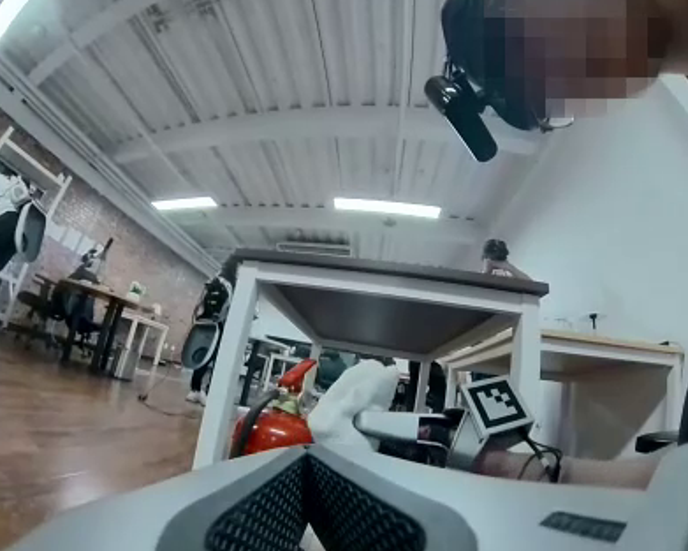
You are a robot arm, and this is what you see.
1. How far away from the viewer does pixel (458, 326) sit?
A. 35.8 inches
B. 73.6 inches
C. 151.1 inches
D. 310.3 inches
A. 35.8 inches
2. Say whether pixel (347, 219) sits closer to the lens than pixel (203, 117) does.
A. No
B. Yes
A. No
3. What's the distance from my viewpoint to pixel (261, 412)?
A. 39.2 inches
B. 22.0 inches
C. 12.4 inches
C. 12.4 inches
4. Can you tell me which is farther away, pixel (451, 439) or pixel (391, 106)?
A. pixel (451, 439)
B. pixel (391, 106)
B. pixel (391, 106)
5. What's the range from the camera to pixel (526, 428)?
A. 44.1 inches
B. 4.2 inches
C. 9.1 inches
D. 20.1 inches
C. 9.1 inches
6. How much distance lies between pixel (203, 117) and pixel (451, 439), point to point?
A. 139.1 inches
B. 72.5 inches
A. 139.1 inches
